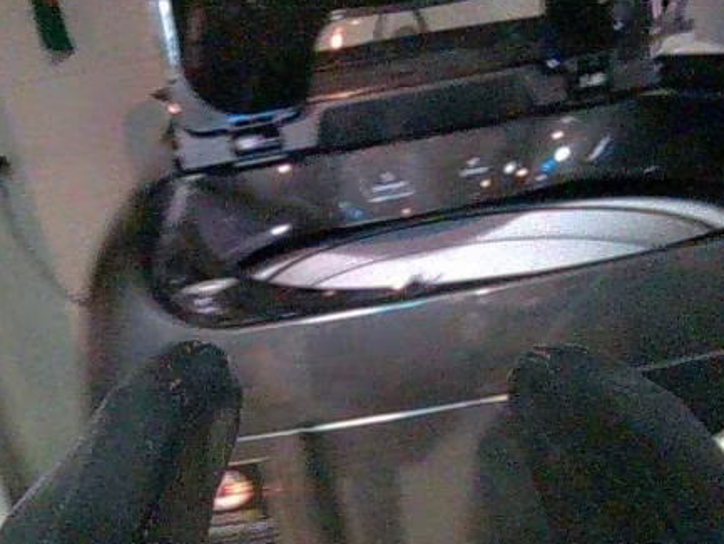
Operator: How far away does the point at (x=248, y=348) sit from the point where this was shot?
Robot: About 10.8 in.
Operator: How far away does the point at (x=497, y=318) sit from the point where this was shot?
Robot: About 11.0 in.
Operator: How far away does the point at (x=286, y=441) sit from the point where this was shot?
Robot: About 11.2 in.
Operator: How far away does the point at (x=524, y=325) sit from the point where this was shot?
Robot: About 11.2 in.
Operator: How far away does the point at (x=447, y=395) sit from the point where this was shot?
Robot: About 11.2 in.
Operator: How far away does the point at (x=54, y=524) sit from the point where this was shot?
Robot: About 2.4 in.
